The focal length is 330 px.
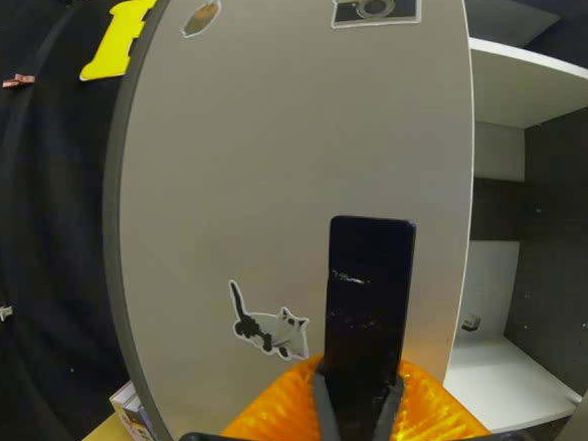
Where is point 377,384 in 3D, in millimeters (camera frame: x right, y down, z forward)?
(29, 71, 104)

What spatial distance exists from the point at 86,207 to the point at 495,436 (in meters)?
0.80

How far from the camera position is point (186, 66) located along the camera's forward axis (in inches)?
6.86

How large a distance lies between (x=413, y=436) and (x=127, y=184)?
20.3cm

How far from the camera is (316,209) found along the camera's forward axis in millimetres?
153

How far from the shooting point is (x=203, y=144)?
170 mm

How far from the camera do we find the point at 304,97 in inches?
5.91

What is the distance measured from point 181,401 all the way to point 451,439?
192 millimetres

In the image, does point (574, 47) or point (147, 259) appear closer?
point (147, 259)

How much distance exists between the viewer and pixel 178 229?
0.18 meters

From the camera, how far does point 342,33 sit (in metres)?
0.14

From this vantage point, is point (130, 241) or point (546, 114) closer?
point (130, 241)

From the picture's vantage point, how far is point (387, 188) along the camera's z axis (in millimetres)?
138

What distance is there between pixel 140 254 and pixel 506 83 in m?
0.39

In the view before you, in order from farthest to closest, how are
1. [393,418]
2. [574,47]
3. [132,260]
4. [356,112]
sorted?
[574,47]
[132,260]
[356,112]
[393,418]

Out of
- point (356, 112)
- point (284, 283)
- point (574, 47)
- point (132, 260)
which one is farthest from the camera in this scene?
point (574, 47)

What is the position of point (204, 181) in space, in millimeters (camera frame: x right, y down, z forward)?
(-50, -24, 171)

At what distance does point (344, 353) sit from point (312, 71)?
147mm

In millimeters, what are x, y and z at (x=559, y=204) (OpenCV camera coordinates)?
(365, -24, 335)

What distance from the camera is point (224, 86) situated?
16.6 cm

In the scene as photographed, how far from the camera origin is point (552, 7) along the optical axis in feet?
0.75

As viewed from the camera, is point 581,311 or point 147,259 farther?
point 581,311

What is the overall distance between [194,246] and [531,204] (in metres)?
0.50
